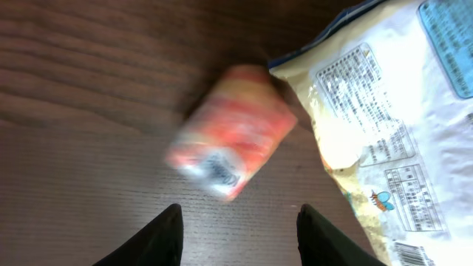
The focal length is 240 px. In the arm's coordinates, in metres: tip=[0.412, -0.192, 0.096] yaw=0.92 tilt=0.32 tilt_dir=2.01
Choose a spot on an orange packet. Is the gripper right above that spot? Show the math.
Orange packet: pixel (232, 134)
Where the gripper would land: (223, 174)
Gap right in the image ~ 0.005 m
Gap up in the image ~ 0.024 m
Image right, in the arm's axes = (cos(yaw), sin(yaw)) = (cos(0.92), sin(0.92)) = (0.606, 0.796)
Image up, in the arm's axes = (-sin(yaw), cos(yaw)) = (-0.796, 0.606)
Move = gap right * image right + gap up * image up = 0.005 * (0.606, 0.796) + 0.024 * (-0.796, 0.606) = (-0.016, 0.019) m
Target = tip + move = (0.412, -0.192) + (-0.016, 0.019) = (0.396, -0.173) m
Length of the move = sqrt((-0.016)**2 + 0.019**2) = 0.025 m
Lined up (within 0.02 m)? 0.025 >= 0.02, so no
